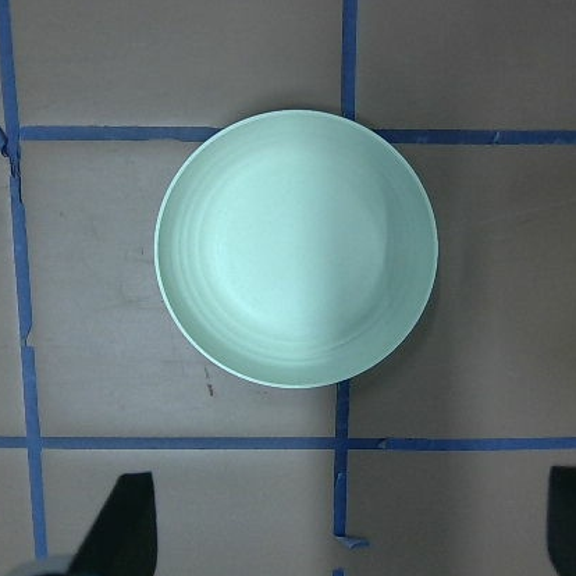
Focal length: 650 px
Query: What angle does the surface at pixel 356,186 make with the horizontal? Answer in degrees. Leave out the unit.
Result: 10
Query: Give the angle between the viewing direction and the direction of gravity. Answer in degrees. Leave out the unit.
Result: 14
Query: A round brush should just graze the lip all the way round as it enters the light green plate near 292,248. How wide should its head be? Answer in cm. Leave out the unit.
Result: 19.0
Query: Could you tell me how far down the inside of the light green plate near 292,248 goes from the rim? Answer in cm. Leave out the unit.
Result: 2.4
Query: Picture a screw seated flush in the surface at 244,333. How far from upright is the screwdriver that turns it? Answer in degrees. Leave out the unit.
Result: 18
